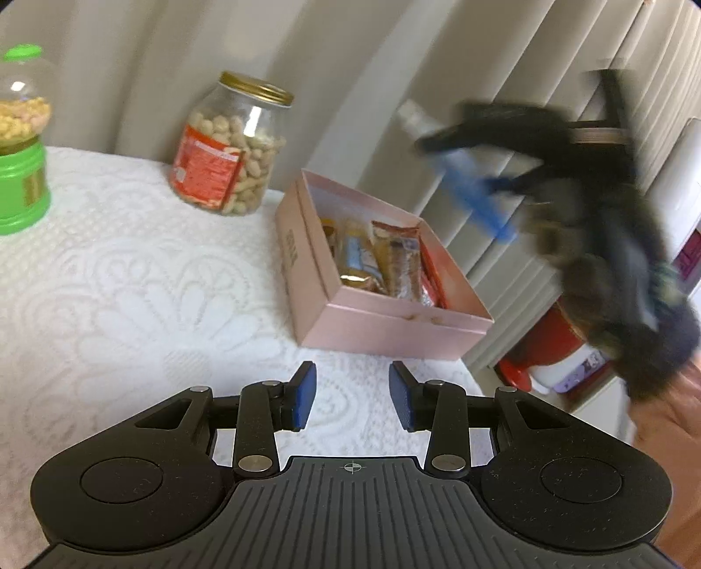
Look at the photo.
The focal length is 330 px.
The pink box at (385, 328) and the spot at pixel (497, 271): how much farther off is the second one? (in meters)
About 0.418 metres
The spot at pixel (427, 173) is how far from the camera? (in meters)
About 0.462 metres
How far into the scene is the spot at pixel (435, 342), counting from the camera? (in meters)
About 0.307 metres
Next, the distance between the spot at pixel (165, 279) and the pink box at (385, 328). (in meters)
About 0.182 metres
